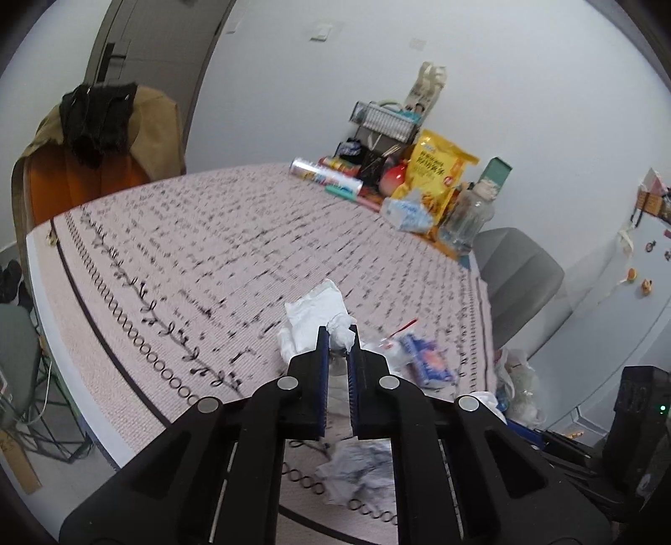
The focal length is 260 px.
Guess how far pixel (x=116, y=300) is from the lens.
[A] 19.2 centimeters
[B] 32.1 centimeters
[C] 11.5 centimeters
[A]
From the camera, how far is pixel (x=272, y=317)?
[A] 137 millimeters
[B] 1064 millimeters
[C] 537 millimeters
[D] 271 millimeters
[D]
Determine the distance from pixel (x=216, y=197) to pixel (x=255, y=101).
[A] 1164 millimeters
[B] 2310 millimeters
[A]
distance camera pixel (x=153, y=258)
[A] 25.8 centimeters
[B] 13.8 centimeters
[A]
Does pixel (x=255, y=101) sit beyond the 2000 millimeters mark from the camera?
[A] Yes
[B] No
[B]
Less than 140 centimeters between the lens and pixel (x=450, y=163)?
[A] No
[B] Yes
[B]
